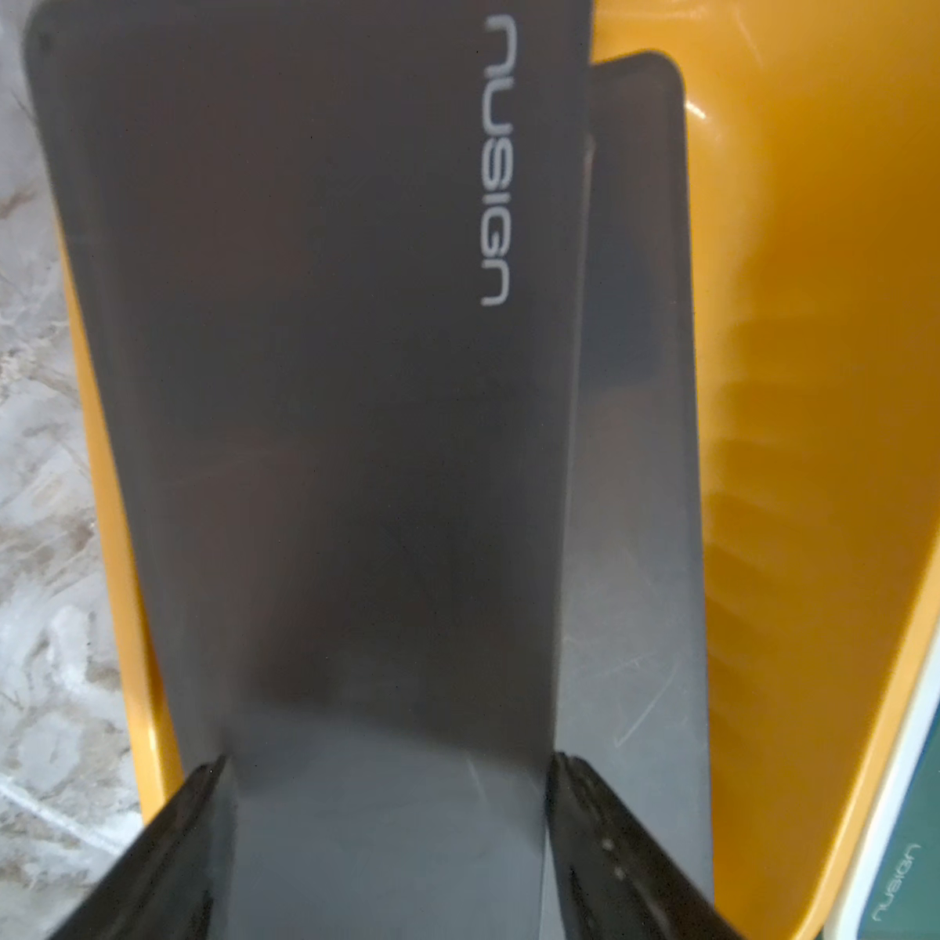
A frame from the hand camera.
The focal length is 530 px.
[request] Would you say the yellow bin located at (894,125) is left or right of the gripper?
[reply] right
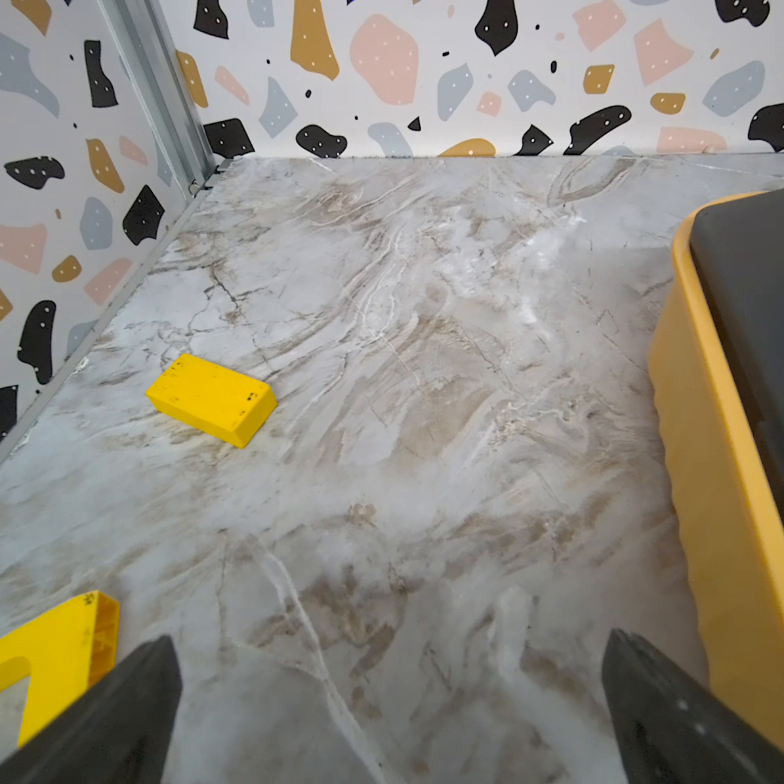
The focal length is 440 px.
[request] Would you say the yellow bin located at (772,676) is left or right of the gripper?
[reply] right
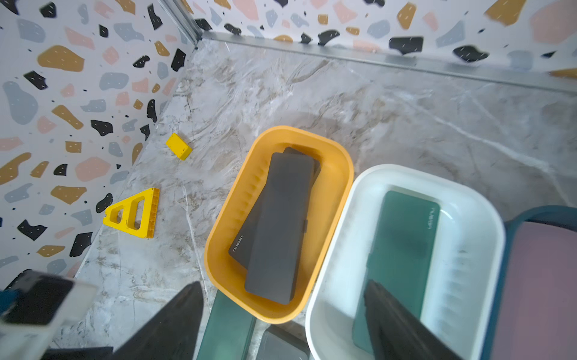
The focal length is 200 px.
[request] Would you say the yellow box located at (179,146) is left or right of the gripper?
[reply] left
